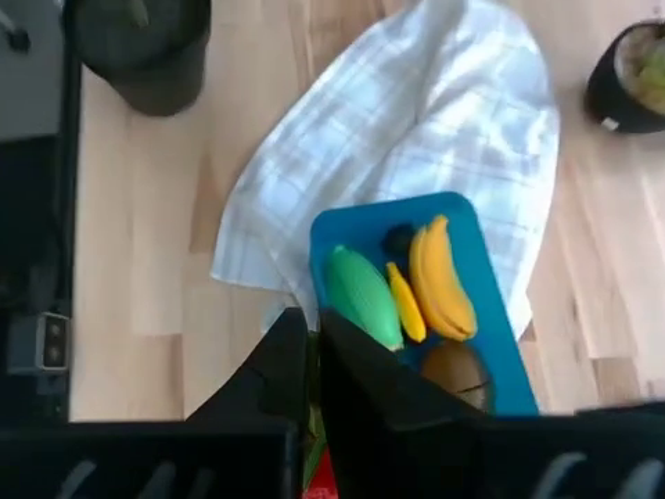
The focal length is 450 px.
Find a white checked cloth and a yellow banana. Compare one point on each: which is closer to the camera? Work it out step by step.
White checked cloth: at (430, 111), depth ≈ 41.9 cm
Yellow banana: at (444, 279), depth ≈ 35.2 cm
Comparison: 35.2 < 41.9
Answer: yellow banana
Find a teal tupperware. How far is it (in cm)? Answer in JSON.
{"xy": [499, 312], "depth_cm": 32.7}
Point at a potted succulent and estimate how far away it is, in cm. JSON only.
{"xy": [651, 69], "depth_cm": 38.1}
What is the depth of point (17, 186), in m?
1.242
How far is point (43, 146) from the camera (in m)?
1.276
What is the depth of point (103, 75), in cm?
36.2
